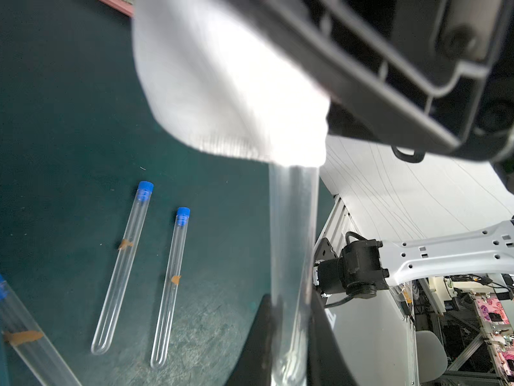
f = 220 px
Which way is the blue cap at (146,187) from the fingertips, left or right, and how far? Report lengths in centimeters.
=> Estimate: 16.8 cm left.
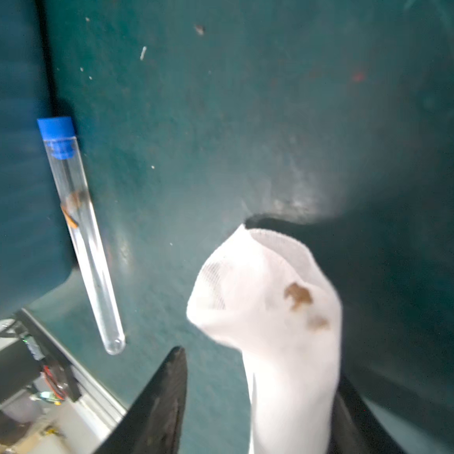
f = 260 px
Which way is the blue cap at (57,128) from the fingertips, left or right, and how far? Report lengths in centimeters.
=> Estimate: 10.5 cm left.
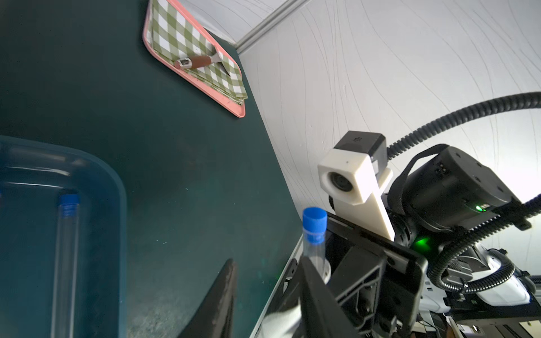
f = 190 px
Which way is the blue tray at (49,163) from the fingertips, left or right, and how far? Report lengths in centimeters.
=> Estimate: 21.0 cm left.
